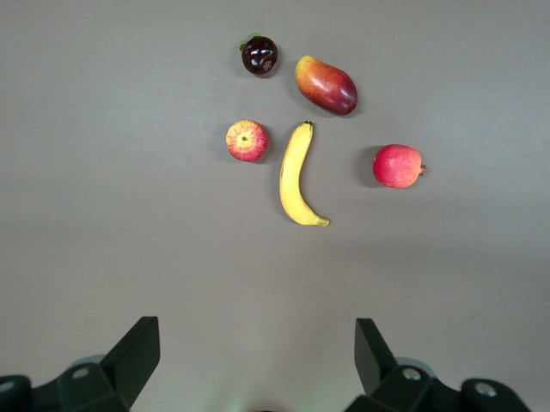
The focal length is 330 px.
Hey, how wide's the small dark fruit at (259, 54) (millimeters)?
60
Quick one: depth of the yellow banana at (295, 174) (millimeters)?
588
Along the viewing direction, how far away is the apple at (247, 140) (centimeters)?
55.6
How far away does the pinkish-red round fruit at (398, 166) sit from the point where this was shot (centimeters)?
53.8
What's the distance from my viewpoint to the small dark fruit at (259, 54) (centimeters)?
54.3
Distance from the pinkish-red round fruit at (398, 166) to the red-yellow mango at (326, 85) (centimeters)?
17.5
